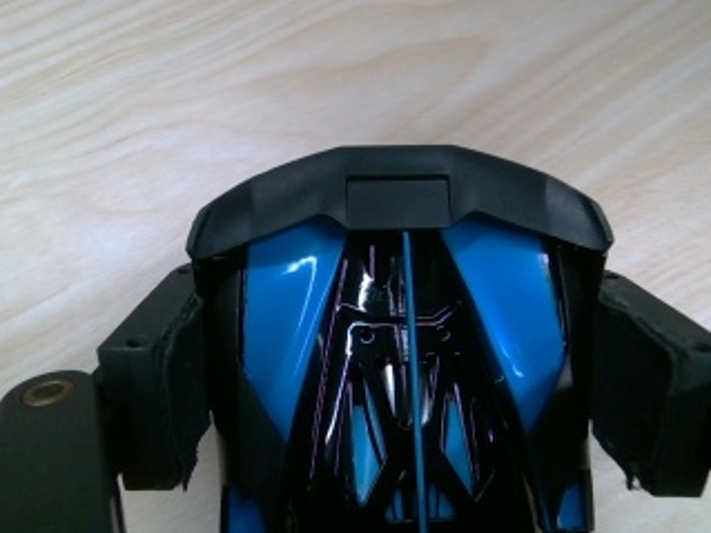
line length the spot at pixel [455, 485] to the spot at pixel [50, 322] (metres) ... 0.099
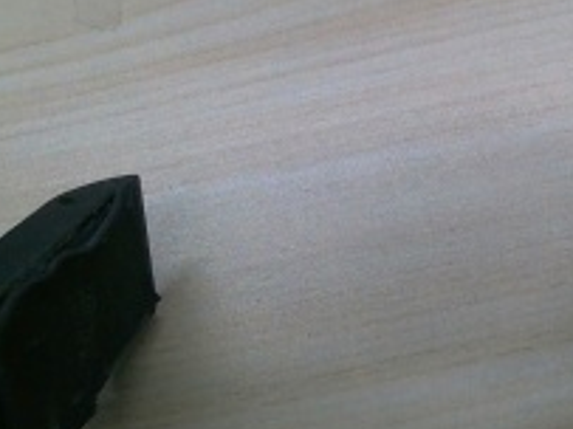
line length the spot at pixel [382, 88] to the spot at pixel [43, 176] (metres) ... 0.066
